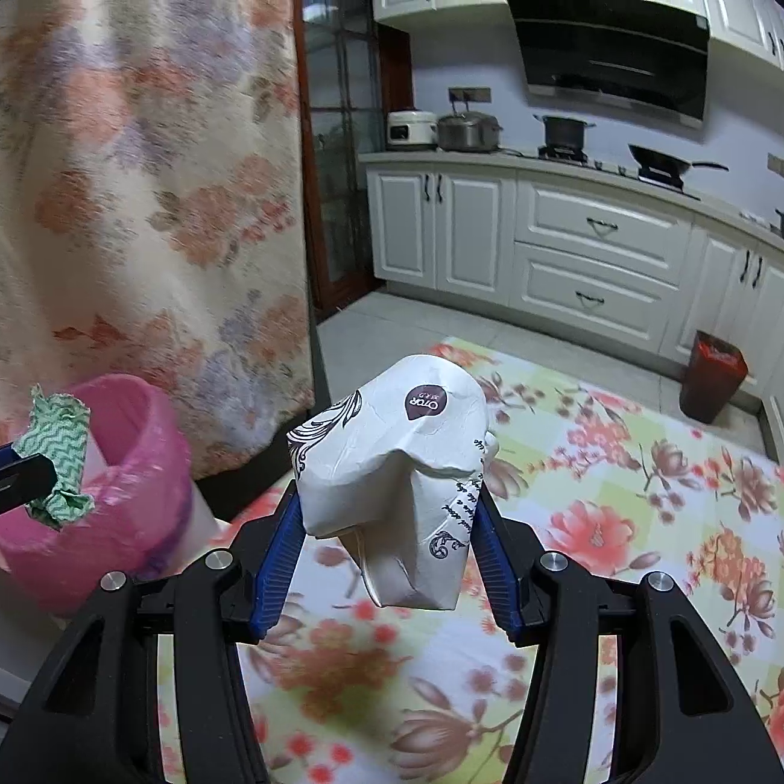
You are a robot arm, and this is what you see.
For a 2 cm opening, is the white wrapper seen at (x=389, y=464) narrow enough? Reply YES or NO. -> NO.
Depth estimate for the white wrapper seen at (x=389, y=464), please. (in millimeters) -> 100 mm.
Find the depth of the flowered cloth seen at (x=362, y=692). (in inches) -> 6.9 in.
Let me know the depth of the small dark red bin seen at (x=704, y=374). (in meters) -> 1.015 m.
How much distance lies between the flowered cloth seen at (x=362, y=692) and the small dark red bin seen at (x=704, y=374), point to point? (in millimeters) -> 1493 mm.
